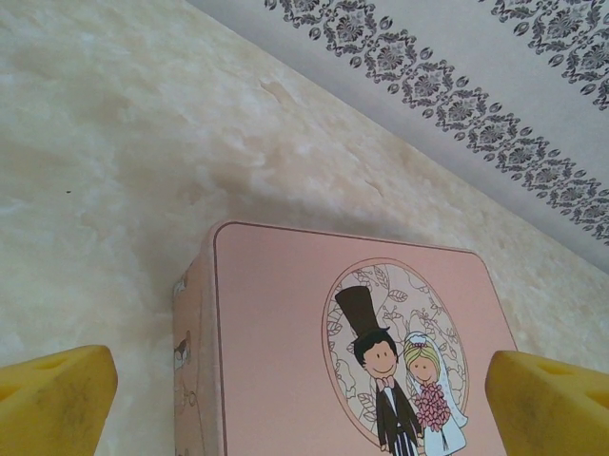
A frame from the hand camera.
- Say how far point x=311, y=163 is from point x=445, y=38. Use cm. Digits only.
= 21.3
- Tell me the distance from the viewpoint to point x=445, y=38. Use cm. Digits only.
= 41.9
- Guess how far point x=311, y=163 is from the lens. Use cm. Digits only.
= 39.5
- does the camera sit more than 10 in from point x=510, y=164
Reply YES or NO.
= YES.
